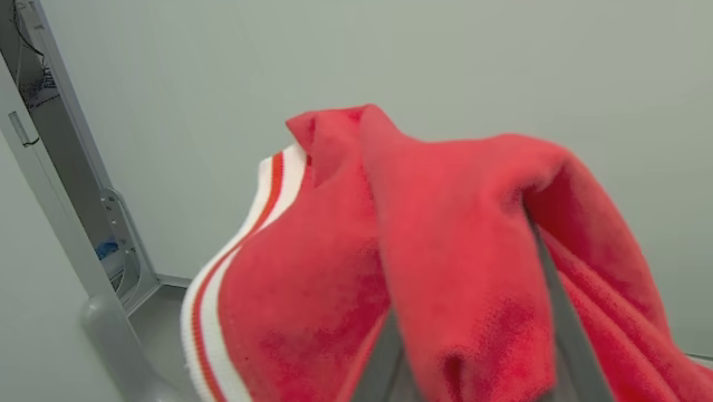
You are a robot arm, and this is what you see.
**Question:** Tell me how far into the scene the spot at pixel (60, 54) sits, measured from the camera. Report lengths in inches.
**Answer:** 30.6 in.

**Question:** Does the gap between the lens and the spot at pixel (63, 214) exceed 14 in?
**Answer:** Yes.

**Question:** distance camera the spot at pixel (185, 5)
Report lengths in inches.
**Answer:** 25.8 in.

